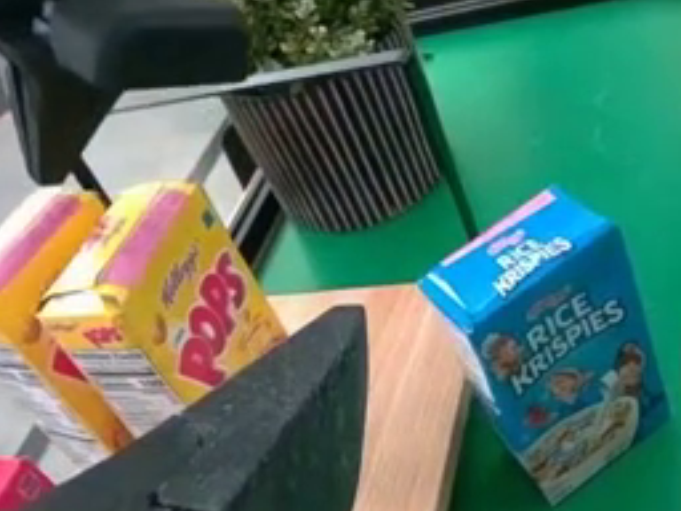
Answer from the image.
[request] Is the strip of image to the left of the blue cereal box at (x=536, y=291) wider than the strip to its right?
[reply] Yes
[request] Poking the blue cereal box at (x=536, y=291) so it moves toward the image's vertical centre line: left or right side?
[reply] Right
